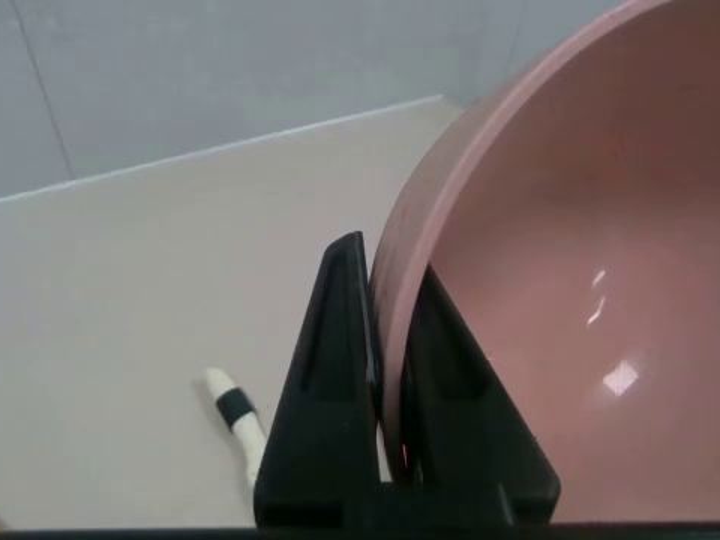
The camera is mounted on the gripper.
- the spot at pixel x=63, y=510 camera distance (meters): 0.30
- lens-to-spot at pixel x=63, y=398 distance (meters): 0.36
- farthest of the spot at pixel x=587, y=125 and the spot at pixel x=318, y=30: spot at pixel x=318, y=30
